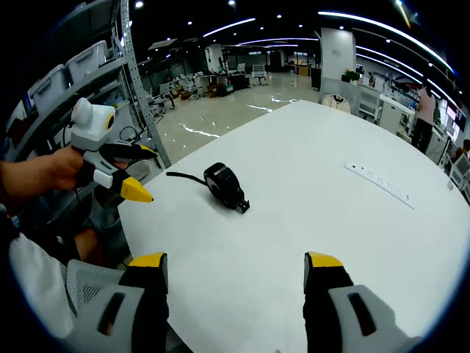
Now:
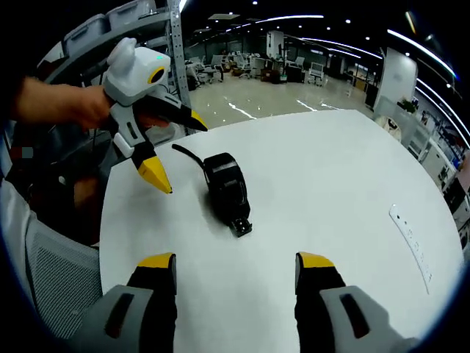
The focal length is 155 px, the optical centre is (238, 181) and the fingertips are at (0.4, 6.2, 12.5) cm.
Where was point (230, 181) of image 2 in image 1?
[227, 176]
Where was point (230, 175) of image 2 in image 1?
[226, 173]
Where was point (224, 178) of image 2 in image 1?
[223, 176]
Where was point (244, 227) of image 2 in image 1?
[244, 205]
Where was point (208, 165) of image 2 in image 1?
[209, 172]
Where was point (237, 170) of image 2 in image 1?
[229, 170]
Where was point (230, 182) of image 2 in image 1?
[228, 177]
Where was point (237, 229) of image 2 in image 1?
[241, 208]
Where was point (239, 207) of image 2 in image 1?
[237, 193]
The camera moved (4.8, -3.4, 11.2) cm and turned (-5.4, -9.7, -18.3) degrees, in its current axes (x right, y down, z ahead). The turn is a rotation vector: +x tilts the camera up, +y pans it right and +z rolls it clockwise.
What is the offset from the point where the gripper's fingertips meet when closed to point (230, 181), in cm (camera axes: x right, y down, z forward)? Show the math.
Match in image 1: (227, 176)
Lens distortion: small
Corrected for the turn = (227, 176) rotated by (5.4, 9.7, 18.3) degrees = (257, 162)
Shift in x = 257 − 230 = 27 px
Pixels from centre = 257 − 238 = 19 px
Depth = (focal length × move right − pixels from centre × move ahead) ÷ shift = (155 × 4.8 − 19 × 11.2) ÷ 27 = (744 − 212.8) ÷ 27 = 531.2 ÷ 27 = 19.7 cm
Right of the camera = (x − centre x) × depth ÷ focal length = (230 − 238) × 19.7 ÷ 155 = -1.0 cm
Down from the camera = (y − centre y) × depth ÷ focal length = (181 − 181) × 19.7 ÷ 155 = 0.0 cm
Offset = (right, down, depth) − fingertips = (-1.0, 0.0, 19.7) − (0.4, 6.2, 12.5) = (-1.4, -6.2, 7.2) cm
Between the fingers? no
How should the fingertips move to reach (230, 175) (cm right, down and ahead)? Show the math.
Match in image 1: (226, 173)
Lens distortion: small
Corrected for the turn = (226, 173) rotated by (5.4, 9.7, 18.3) degrees = (257, 159)
Shift in x = 257 − 230 = 27 px
Pixels from centre = 257 − 238 = 19 px
Depth = (focal length × move right − pixels from centre × move ahead) ÷ shift = (155 × 4.8 − 19 × 11.2) ÷ 27 = (744 − 212.8) ÷ 27 = 531.2 ÷ 27 = 19.7 cm
Right of the camera = (x − centre x) × depth ÷ focal length = (230 − 238) × 19.7 ÷ 155 = -1.0 cm
Down from the camera = (y − centre y) × depth ÷ focal length = (175 − 181) × 19.7 ÷ 155 = -0.8 cm
Offset = (right, down, depth) − fingertips = (-1.0, -0.8, 19.7) − (0.4, 6.2, 12.5) = (-1.4, -7.0, 7.2) cm
Between the fingers? no
